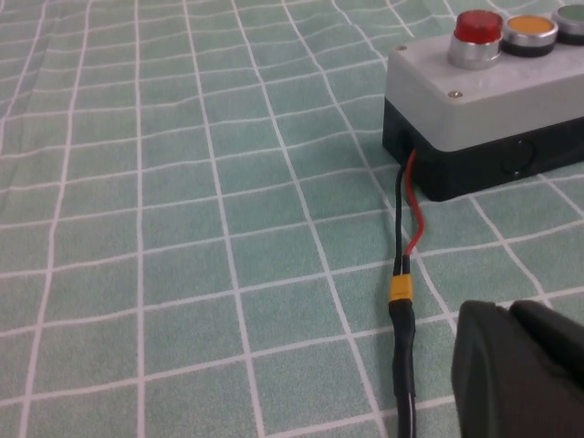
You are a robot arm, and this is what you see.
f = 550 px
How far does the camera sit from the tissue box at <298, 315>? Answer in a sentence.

There isn't a tissue box in this view.

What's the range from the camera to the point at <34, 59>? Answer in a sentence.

The range from the camera to the point at <34, 59> is 20.1 in.

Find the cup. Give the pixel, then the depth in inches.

No cup in view, so I can't say.

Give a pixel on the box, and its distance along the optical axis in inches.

<484, 101>, 11.4 in

